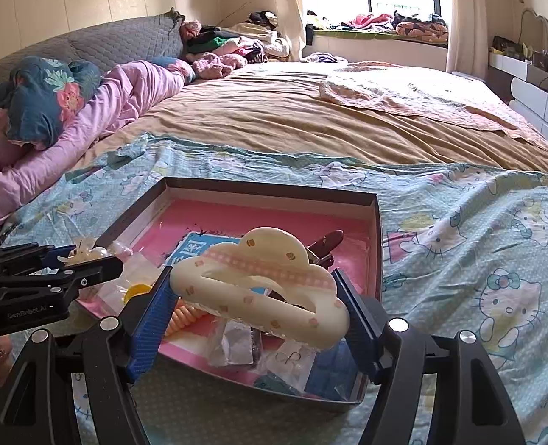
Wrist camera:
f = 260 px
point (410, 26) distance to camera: 1.735m
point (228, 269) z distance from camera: 0.108m
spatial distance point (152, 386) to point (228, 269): 0.156m
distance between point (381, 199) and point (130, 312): 0.319m
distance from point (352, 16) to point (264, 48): 1.335m
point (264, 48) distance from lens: 1.866m
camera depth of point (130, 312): 0.078m
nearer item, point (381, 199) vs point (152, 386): point (152, 386)
